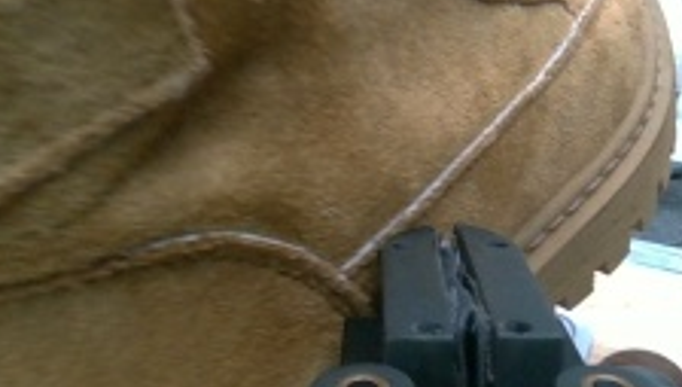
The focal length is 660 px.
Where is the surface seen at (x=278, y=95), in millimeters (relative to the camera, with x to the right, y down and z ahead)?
(-10, -16, 116)

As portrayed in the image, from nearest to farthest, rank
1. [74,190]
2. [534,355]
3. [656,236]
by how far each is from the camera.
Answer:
[534,355] → [74,190] → [656,236]

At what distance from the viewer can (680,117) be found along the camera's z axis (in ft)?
4.722

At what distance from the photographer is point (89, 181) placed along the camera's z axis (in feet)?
0.325

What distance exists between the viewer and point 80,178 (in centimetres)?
9.8

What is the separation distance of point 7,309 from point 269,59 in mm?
56

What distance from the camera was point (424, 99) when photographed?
0.428ft

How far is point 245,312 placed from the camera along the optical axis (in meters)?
0.113

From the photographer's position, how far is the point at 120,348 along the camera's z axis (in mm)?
105

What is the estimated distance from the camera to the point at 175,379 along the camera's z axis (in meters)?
0.108

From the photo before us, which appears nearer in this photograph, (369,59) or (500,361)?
(500,361)

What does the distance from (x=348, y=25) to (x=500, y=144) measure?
41mm

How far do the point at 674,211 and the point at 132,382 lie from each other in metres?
1.356

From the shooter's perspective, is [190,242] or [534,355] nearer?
[534,355]

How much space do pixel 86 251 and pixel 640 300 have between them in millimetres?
350

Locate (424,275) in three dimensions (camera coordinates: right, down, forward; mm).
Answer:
(12, 11, 91)

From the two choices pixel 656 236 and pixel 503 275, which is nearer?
pixel 503 275

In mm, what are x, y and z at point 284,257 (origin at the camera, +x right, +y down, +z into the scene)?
(-9, 11, 115)

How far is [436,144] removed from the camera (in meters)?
0.130

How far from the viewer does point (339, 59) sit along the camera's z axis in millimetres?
122

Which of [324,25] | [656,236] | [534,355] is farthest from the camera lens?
[656,236]

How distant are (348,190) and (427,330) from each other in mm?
47
